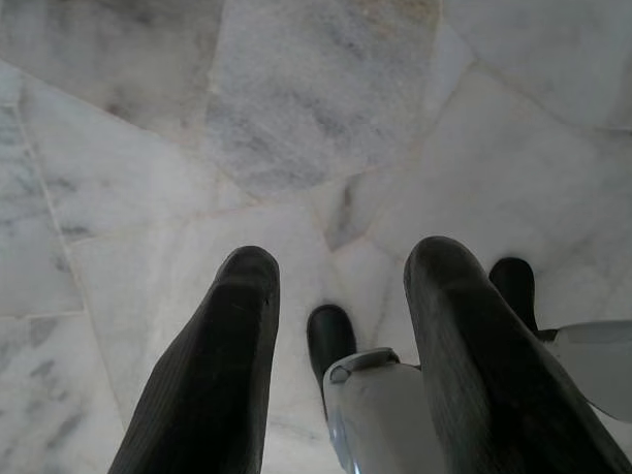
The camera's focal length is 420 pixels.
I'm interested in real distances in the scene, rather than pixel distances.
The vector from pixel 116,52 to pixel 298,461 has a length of 67.5 cm.
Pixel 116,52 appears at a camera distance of 60.8 cm.
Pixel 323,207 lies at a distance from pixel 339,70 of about 20.4 cm.
